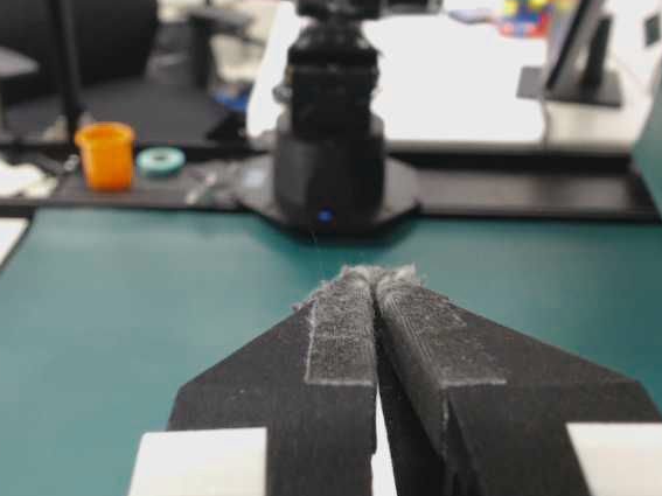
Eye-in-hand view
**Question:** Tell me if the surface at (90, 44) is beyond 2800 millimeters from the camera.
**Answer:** No.

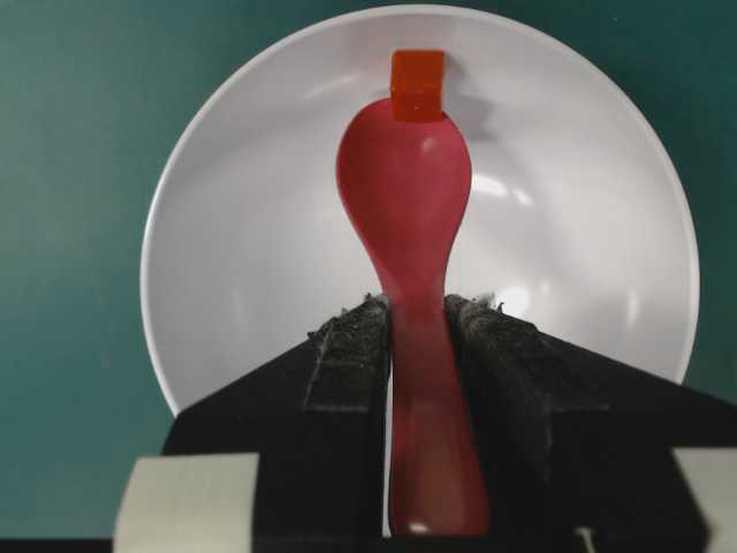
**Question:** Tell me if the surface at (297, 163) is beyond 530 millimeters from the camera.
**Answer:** No.

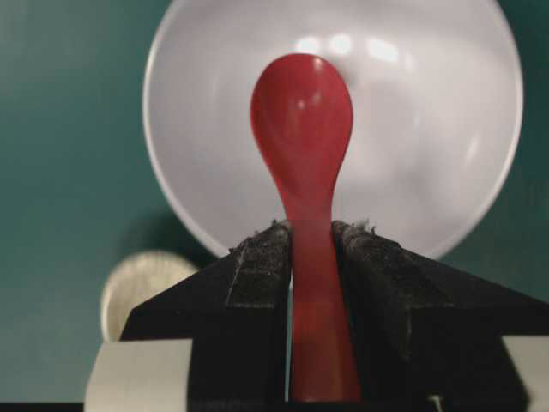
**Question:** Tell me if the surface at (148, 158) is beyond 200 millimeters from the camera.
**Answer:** Yes.

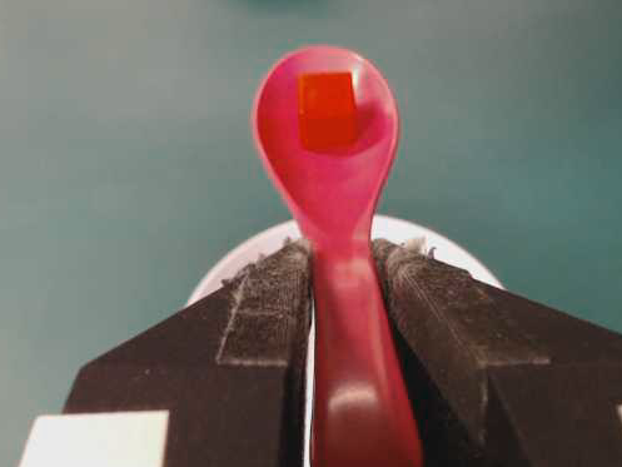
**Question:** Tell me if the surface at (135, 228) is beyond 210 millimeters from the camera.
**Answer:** Yes.

